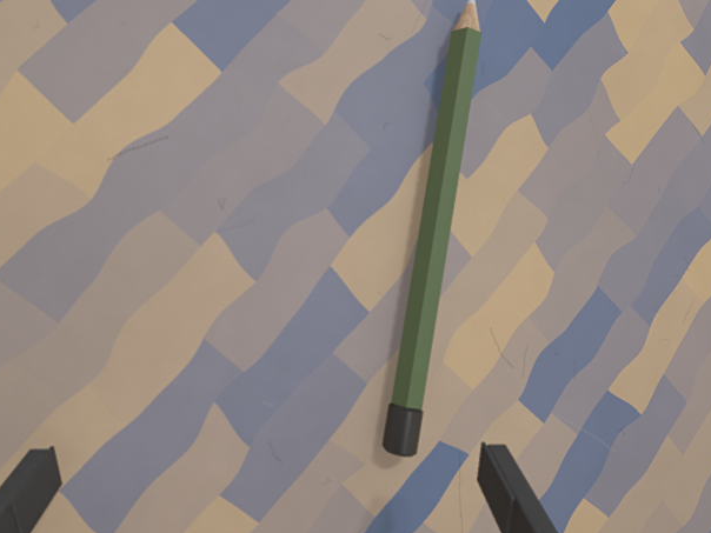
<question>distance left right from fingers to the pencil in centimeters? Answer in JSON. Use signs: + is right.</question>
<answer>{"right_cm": 4.5}</answer>
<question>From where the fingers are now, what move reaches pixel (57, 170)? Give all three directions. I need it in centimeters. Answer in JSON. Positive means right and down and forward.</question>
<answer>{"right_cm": -5.2, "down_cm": -6.5, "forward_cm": 2.6}</answer>
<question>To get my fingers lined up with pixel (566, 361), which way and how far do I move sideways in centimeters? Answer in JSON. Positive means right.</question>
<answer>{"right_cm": 9.7}</answer>
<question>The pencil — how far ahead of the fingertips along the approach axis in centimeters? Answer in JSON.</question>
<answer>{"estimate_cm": 4.1}</answer>
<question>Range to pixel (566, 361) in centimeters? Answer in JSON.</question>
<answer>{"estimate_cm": 16.7}</answer>
